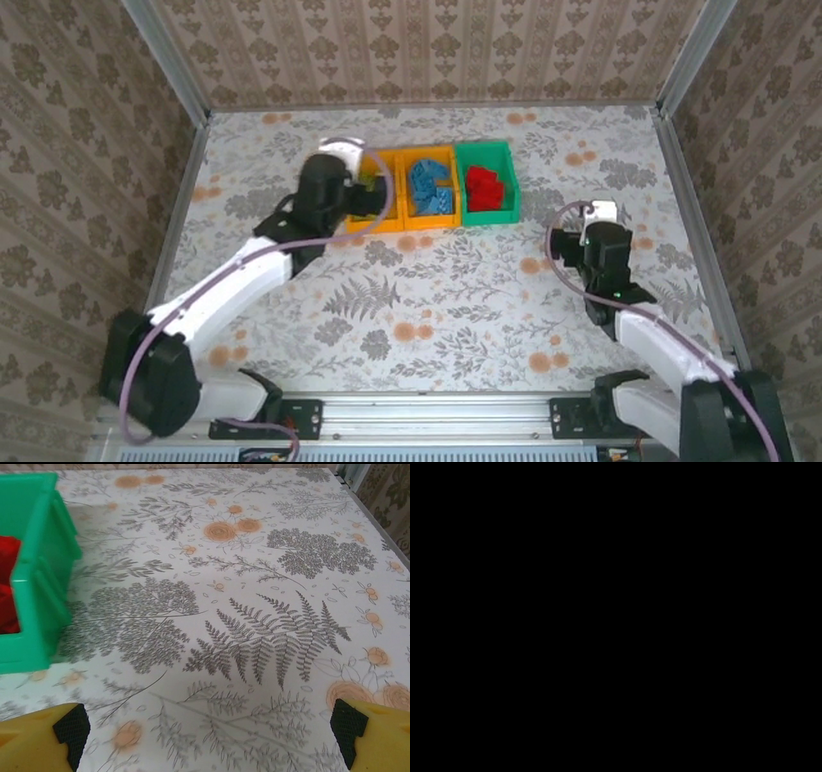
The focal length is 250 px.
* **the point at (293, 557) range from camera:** 29.7cm
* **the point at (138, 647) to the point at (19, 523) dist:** 17.7cm
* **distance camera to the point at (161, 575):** 27.2cm
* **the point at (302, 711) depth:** 19.4cm
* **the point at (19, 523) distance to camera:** 24.7cm
